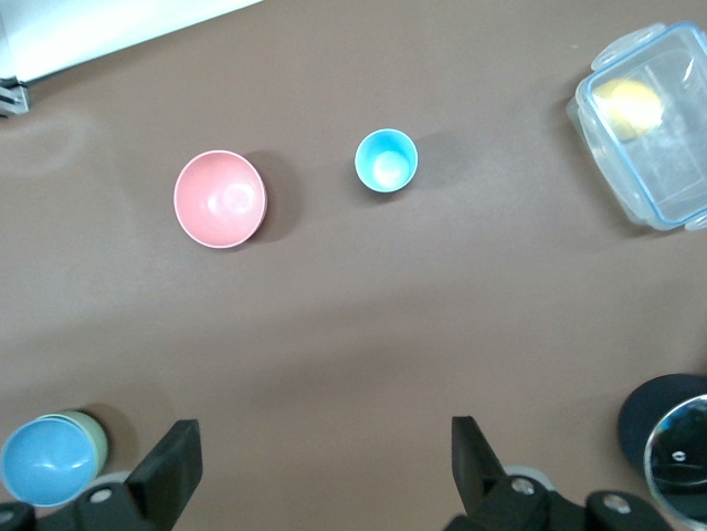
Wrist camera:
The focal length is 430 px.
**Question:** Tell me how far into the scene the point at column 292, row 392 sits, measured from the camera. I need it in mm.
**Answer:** 652mm

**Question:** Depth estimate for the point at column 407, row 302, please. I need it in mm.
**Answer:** 614mm

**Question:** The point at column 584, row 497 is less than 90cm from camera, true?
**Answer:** Yes

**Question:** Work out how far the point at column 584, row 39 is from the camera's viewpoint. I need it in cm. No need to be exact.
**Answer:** 55cm

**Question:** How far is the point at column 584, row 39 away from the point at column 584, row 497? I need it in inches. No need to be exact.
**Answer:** 24in

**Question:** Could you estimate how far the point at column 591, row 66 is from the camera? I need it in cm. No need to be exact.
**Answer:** 51cm

